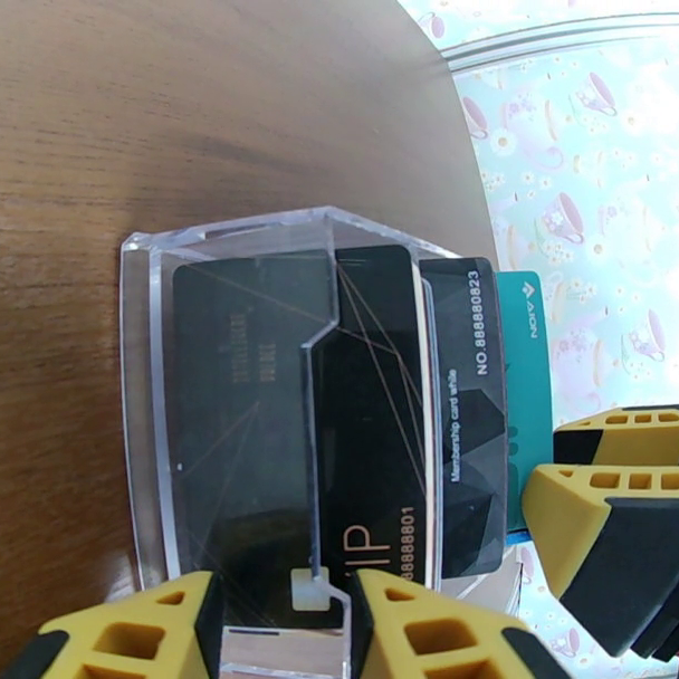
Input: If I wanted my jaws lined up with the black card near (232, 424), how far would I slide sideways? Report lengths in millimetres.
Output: left: 13 millimeters
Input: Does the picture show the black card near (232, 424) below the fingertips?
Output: no
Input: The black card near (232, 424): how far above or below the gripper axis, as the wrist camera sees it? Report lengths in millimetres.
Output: up: 29 millimeters
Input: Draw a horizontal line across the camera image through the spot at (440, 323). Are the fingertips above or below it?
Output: below
